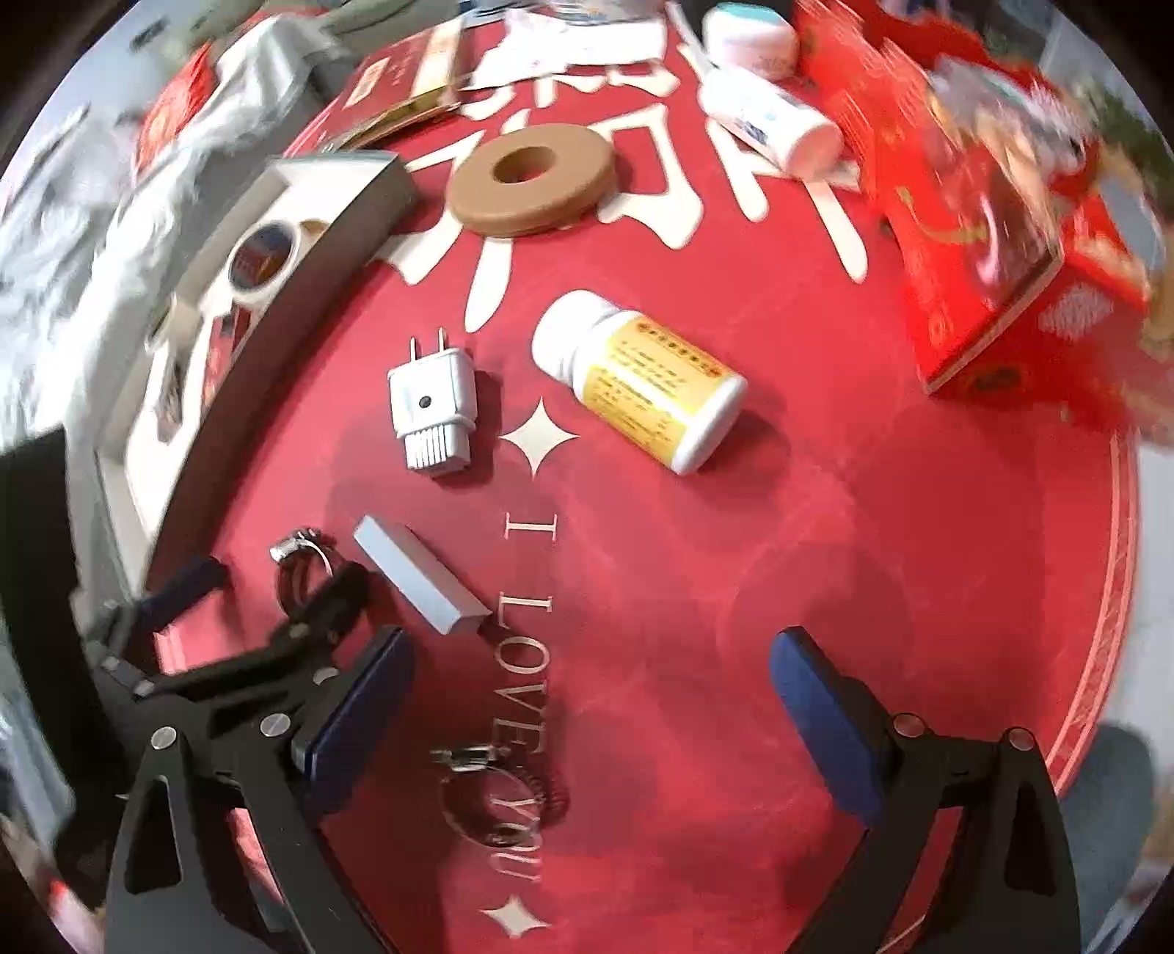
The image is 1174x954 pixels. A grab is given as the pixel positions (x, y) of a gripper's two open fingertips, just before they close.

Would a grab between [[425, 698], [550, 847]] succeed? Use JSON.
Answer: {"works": true}

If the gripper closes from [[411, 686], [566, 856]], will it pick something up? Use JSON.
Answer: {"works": true}

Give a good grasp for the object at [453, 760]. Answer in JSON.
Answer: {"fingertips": [[416, 727], [545, 838]]}

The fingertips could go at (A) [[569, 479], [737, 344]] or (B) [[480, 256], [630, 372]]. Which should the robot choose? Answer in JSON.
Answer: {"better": "A", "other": "finger_hits_object"}

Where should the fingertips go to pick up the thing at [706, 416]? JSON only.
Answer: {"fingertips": [[582, 474], [671, 318]]}

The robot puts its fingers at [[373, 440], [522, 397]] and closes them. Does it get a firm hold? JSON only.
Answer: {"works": true}

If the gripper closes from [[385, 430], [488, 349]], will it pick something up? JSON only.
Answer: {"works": true}

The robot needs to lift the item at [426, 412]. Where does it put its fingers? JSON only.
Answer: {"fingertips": [[384, 437], [507, 405]]}

